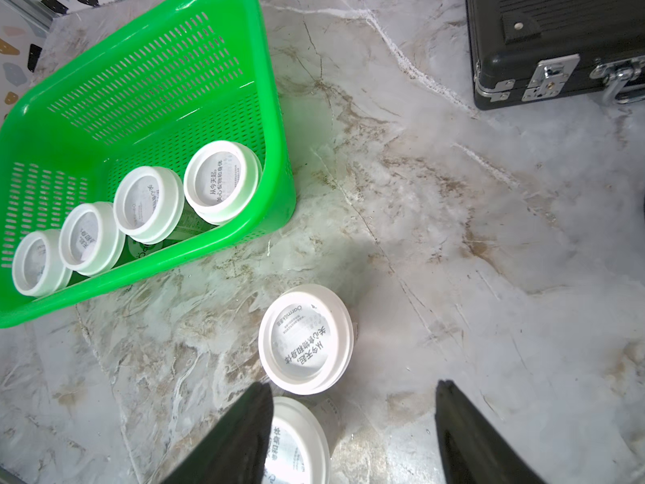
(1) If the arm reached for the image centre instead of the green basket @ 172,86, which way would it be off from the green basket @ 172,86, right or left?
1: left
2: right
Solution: 2
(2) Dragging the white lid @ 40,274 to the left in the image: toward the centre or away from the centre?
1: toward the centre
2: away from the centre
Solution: 2
